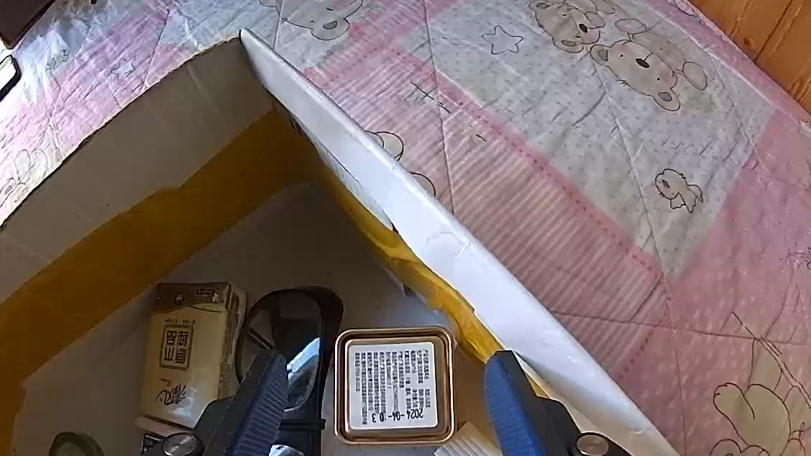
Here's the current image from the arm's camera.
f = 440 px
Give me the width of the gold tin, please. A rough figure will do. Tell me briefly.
It measures about 5 cm.
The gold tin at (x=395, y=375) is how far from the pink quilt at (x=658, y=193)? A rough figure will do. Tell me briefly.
My estimate is 20 cm.
